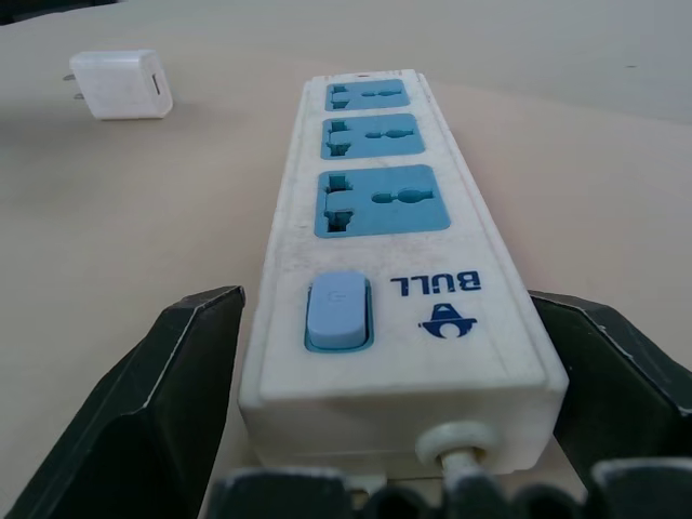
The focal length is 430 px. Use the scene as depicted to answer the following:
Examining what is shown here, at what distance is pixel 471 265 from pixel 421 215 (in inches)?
0.80

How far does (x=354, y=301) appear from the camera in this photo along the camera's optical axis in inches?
3.06

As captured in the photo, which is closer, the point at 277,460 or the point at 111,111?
the point at 277,460

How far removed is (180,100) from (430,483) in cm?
25.1

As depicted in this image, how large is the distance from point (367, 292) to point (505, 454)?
1.50 inches

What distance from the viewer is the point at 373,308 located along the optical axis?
79mm

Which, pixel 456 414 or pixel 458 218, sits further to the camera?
pixel 458 218

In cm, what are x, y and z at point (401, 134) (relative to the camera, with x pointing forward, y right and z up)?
(14.1, 2.0, 4.1)

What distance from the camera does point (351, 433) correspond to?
2.86 inches

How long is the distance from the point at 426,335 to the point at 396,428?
0.017m

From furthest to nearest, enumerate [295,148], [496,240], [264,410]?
[295,148] → [496,240] → [264,410]

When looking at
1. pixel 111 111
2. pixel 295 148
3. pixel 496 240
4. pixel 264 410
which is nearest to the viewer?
pixel 264 410

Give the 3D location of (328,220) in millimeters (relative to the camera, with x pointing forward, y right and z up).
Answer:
(104, -3, 9)

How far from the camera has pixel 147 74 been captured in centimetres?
22.6

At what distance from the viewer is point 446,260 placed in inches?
3.46

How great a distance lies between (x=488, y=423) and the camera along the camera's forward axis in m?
0.072

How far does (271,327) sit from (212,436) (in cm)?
2.3

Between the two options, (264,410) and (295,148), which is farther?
(295,148)

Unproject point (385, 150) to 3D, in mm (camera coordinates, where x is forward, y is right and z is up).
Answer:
(129, 14, 33)

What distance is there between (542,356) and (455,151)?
0.250 feet

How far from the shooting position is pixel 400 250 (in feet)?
0.300

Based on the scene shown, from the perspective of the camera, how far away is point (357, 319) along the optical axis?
7.4cm

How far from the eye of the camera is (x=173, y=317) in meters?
0.075
